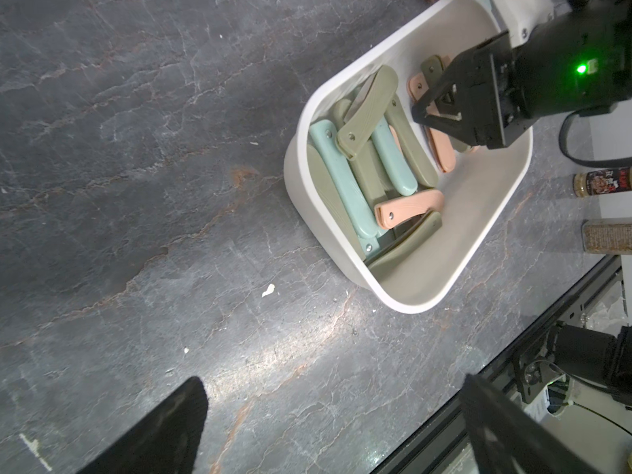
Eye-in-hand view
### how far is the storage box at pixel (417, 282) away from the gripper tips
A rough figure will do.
Right now, the storage box at pixel (417, 282) is 147 mm from the gripper tips.

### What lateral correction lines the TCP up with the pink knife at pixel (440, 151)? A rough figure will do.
I need to move sideways to line up with the pink knife at pixel (440, 151), and the move is 117 mm right.

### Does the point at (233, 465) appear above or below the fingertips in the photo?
In the photo, the point at (233, 465) is below the fingertips.

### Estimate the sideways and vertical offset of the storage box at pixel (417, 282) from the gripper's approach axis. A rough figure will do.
The in-plane displacement from the gripper axis to the storage box at pixel (417, 282) amounts to 71 mm right and 46 mm down.

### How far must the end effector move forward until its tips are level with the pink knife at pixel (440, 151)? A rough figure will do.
The approach depth from the fingertips to the pink knife at pixel (440, 151) is about 235 mm.

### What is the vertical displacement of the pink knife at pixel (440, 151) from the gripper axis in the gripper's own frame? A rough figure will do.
The up/down move of the end effector in its own frame that lines it up with the pink knife at pixel (440, 151) is 30 mm up.

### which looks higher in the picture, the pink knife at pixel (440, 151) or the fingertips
In the picture, the pink knife at pixel (440, 151) appears higher than the fingertips.

